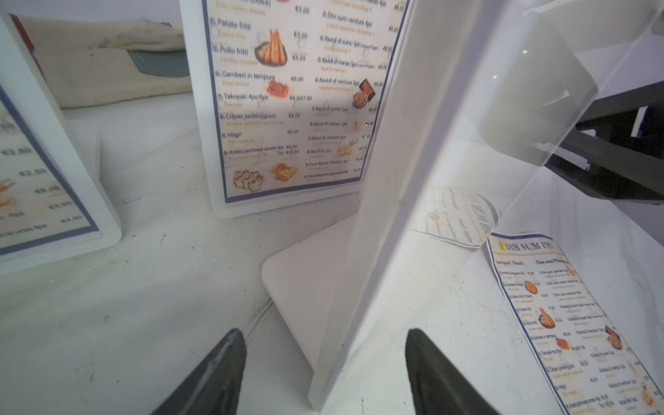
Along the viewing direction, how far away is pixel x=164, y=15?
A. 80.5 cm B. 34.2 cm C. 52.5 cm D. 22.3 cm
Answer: B. 34.2 cm
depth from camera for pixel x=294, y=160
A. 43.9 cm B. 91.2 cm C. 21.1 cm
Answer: C. 21.1 cm
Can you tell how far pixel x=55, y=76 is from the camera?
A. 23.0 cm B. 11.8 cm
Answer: A. 23.0 cm
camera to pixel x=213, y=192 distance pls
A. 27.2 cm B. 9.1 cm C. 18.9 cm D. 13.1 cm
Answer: C. 18.9 cm
